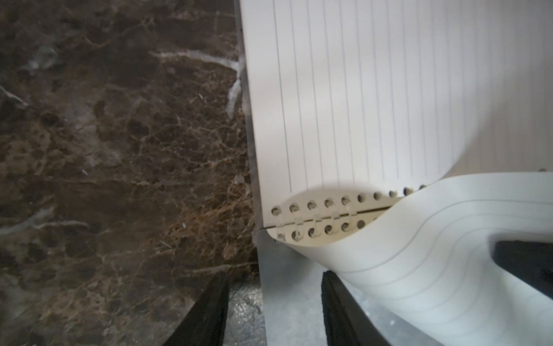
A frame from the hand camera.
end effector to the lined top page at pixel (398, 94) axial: 5.5 centimetres
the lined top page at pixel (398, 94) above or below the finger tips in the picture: above
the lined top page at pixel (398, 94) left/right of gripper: right
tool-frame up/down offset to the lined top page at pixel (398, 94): up: 7.5 centimetres
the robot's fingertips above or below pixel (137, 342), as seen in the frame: above
